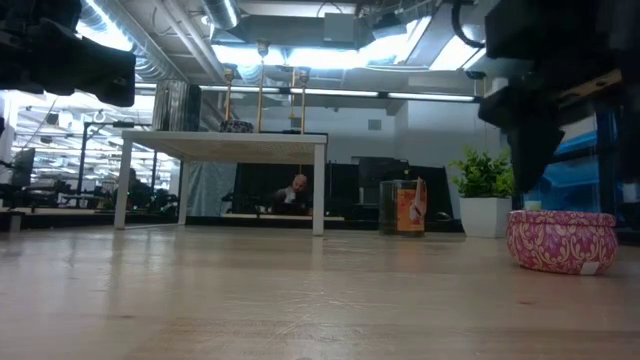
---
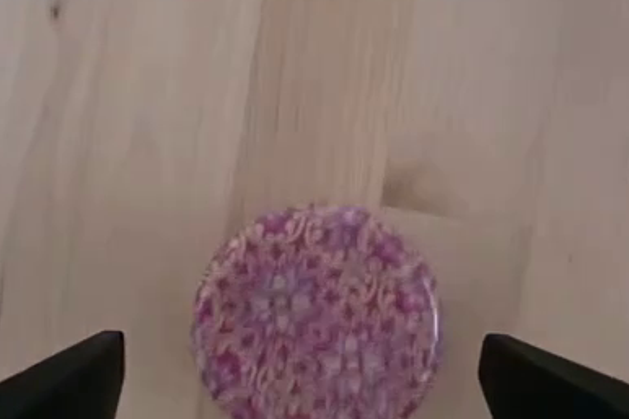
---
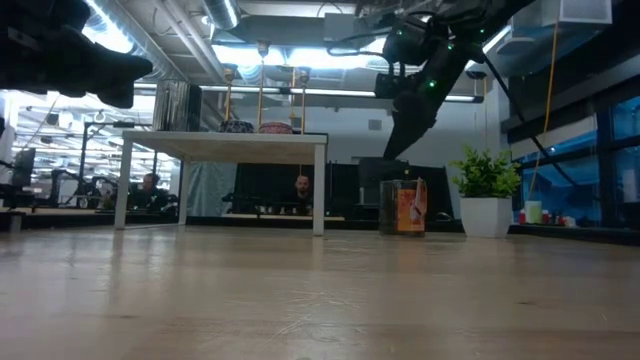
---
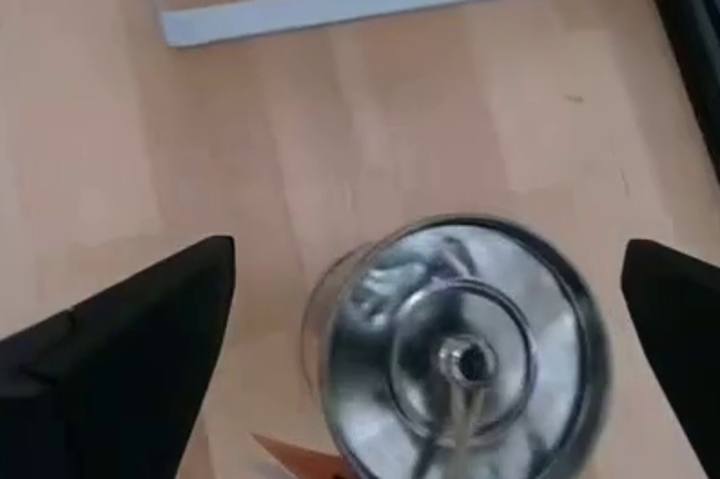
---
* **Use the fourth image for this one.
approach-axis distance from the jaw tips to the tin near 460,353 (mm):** 22
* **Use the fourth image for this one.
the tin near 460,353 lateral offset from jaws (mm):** 9 to the right
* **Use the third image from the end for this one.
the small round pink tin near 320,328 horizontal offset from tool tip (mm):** 4 to the right
